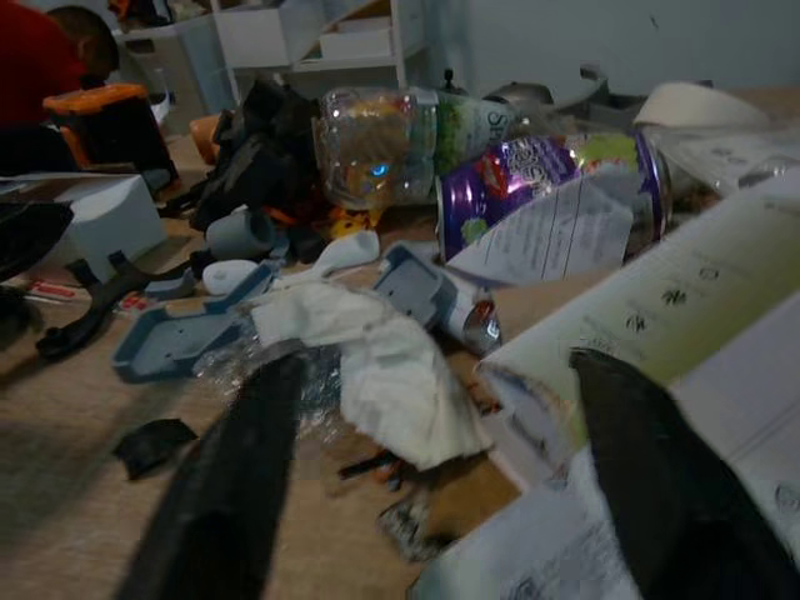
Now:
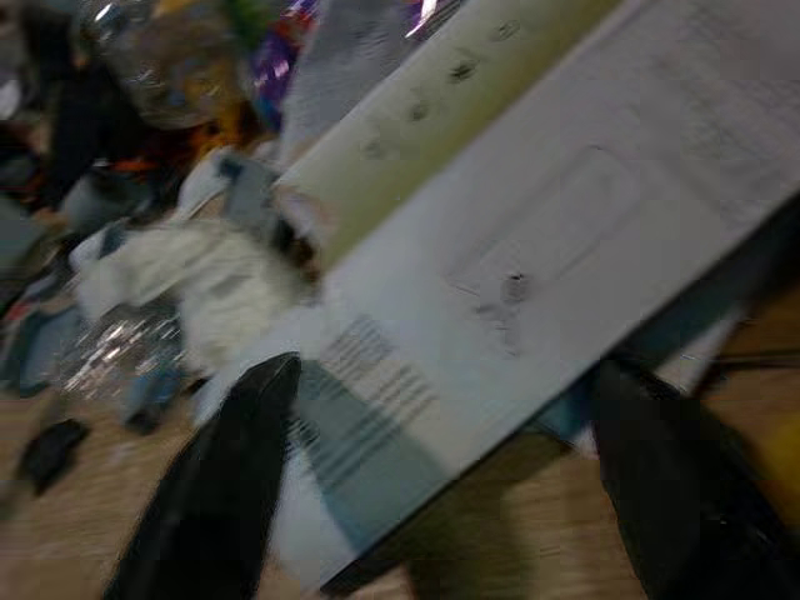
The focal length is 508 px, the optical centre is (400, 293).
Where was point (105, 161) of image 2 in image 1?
[263, 206]
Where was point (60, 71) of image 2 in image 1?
[259, 126]
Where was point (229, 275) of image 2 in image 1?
[397, 350]
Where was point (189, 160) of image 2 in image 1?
[325, 228]
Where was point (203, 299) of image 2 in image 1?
[366, 361]
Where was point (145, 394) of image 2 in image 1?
hidden
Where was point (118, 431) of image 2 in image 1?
hidden
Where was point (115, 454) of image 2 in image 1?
hidden
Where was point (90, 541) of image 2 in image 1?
hidden
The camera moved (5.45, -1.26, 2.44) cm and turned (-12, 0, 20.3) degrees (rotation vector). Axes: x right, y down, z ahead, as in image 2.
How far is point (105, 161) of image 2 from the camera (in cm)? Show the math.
Same point in image 1: (263, 206)
Lens distortion: small
Corrected for the turn = (263, 206) rotated by (12, 0, -20.3) degrees = (214, 150)
Parallax in x = 214 − 105 = 109 px
Pixels from centre = 214 − 400 = -186 px
Depth = (focal length × move right − pixels from centre × move ahead) ÷ parallax = (508 × 5.45 − (-186) × 2.44) ÷ 109 = (2768.6 − (-453.84)) ÷ 109 = 3222.44 ÷ 109 = 29.6 cm
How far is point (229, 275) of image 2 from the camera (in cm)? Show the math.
Same point in image 1: (397, 350)
Lens distortion: small
Corrected for the turn = (397, 350) rotated by (12, 0, -20.3) degrees = (398, 243)
Parallax in x = 398 − 229 = 169 px
Pixels from centre = 398 − 400 = -2 px
Depth = (focal length × move right − pixels from centre × move ahead) ÷ parallax = (508 × 5.45 − (-2) × 2.44) ÷ 169 = (2768.6 − (-4.88)) ÷ 169 = 2773.48 ÷ 169 = 16.4 cm
